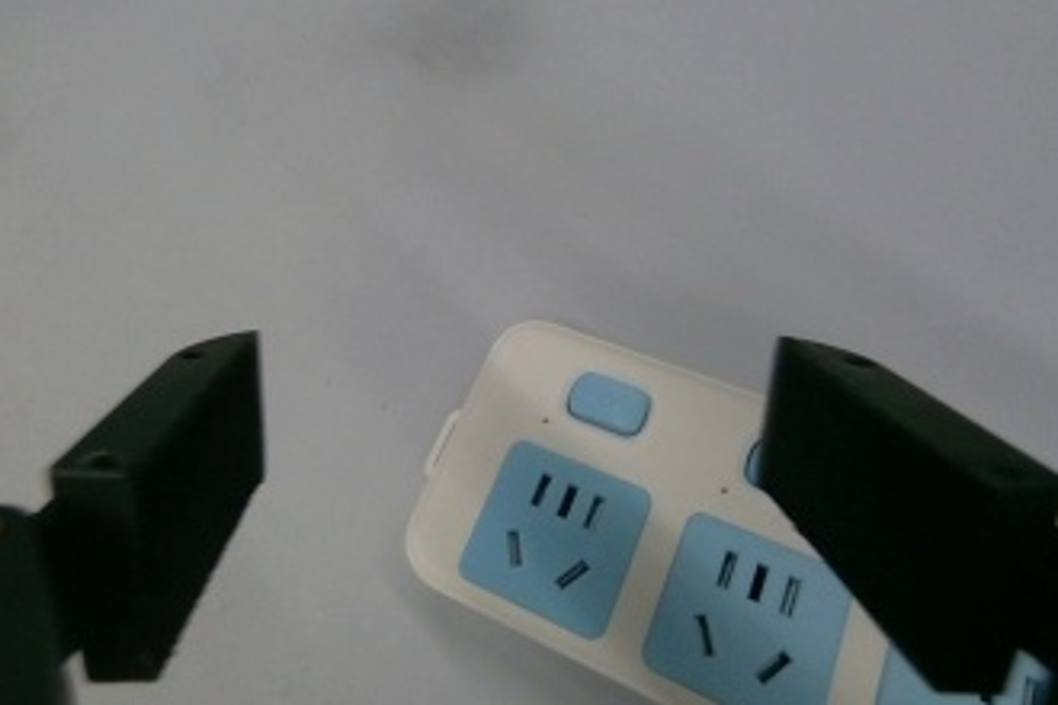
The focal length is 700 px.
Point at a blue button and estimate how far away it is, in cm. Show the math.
Position in the image: (610, 405)
Edges: (572, 388), (646, 418)
Size in pixels = sqrt((646 - 572)^2 + (418 - 388)^2) = 80 px
Actual size: about 1.8 cm
Depth = focal length * actual size / size in pixels = 700 * 1.8 / 80 = 15.8 cm
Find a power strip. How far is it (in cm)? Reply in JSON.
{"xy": [601, 533], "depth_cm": 15.1}
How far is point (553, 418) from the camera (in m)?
0.164
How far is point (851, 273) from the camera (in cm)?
19.4
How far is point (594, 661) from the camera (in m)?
0.141
